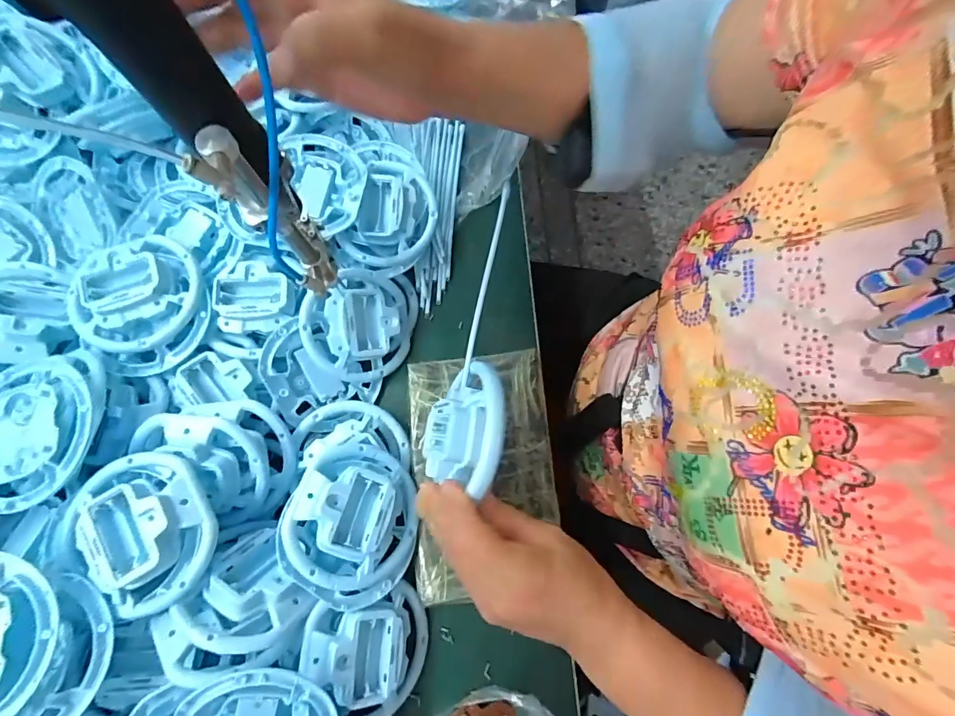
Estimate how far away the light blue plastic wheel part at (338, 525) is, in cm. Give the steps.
Opposite edges: (348, 443), (348, 608)
True span ≈ 12.7 cm
Apparent span = 608 - 443 = 165 px
Focal length ≈ 440 px
Distance from the camera = focal length × true span / apparent span = 440 × 12.7 / 165 = 33.9 cm
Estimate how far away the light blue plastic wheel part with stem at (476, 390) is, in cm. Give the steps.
Opposite edges: (508, 182), (434, 481)
True span ≈ 23.4 cm
Apparent span = √((508 - 434)² + (481 - 182)²) = 308 px
Distance from the camera = focal length × true span / apparent span = 440 × 23.4 / 308 = 33.4 cm
